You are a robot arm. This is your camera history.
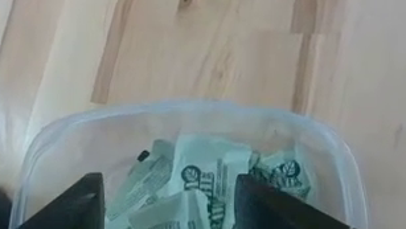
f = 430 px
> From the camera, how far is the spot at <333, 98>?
20.2 cm or so.
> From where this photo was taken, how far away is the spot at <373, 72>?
Looks like 19.9 cm.
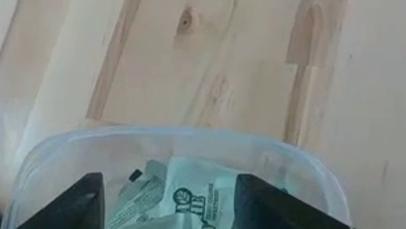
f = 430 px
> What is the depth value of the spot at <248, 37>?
About 23.5 cm from the camera.
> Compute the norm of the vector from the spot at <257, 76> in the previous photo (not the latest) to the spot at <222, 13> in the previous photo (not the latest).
approx 4.2 cm
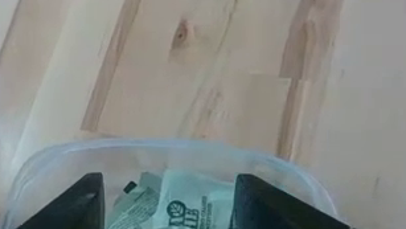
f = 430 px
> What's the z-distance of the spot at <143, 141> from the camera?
22.6 cm or so.
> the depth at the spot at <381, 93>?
20.8 cm.
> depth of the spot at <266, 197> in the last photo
9.4 cm or so.
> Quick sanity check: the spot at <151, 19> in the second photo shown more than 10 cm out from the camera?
yes
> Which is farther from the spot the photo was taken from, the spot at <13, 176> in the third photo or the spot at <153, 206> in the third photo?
I think the spot at <13, 176> in the third photo.
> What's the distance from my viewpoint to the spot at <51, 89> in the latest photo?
Somewhere near 27.0 cm.
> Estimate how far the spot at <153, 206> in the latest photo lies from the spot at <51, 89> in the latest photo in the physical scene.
Around 11.4 cm.
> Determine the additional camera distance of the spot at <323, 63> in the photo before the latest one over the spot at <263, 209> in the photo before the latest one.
Something like 12.6 cm.
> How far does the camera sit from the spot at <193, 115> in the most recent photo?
That's 23.2 cm.
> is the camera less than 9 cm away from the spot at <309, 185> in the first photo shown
no
